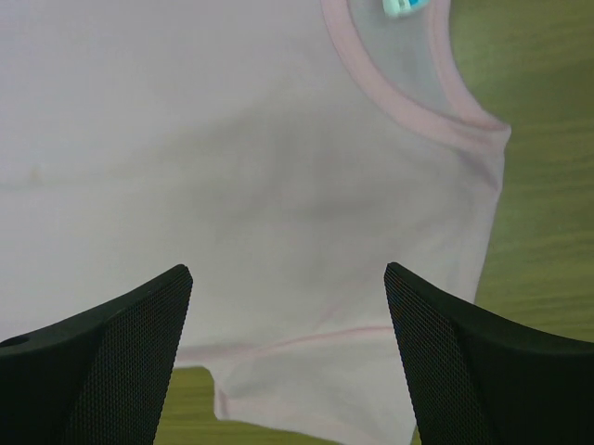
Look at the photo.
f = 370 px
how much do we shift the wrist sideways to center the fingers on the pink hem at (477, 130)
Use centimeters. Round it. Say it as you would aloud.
right eleven centimetres
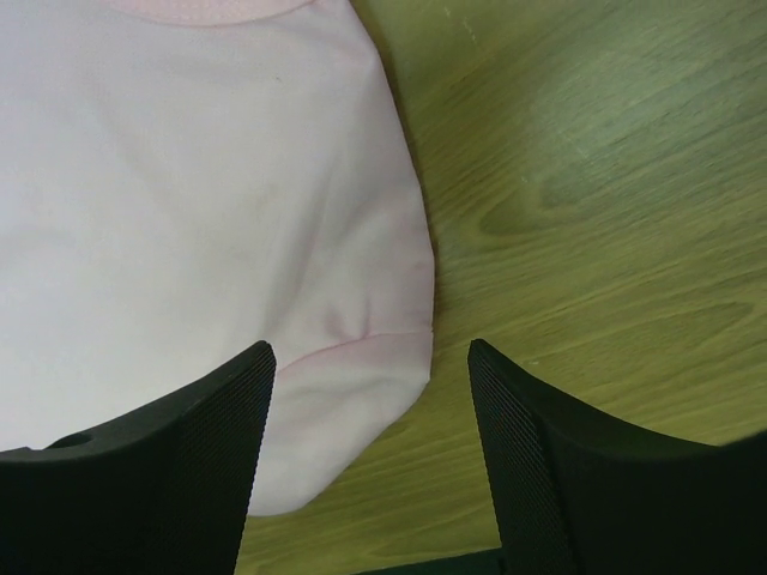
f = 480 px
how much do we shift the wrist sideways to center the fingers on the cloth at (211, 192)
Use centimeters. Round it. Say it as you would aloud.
left six centimetres
